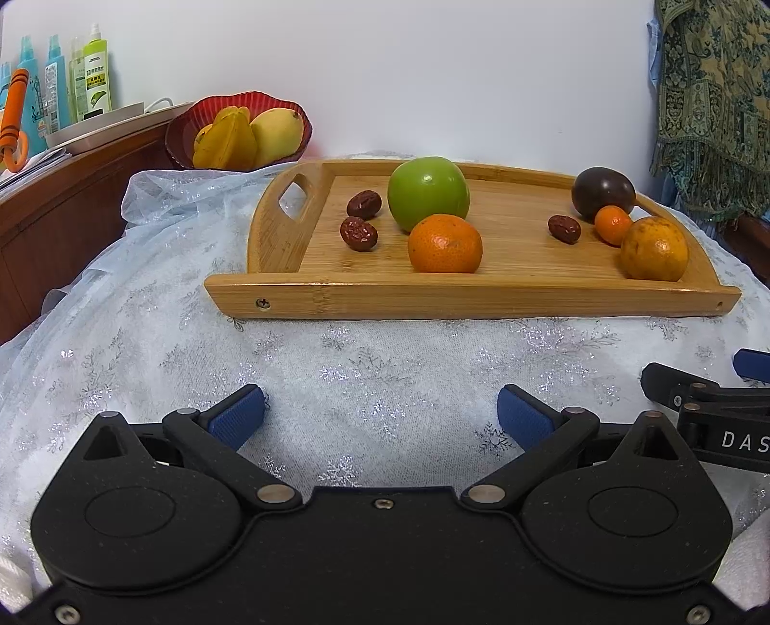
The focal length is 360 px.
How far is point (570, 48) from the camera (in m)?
0.481
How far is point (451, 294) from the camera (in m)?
0.178
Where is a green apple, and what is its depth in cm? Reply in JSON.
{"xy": [423, 187], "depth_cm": 23.0}
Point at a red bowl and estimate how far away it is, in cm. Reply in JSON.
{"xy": [186, 127], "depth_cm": 42.8}
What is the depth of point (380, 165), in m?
0.379
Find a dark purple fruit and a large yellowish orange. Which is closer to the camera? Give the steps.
Dark purple fruit: pixel (600, 187), depth ≈ 26.7 cm
Large yellowish orange: pixel (445, 243), depth ≈ 18.7 cm
Comparison: 18.7 < 26.7
Closer to the camera: large yellowish orange
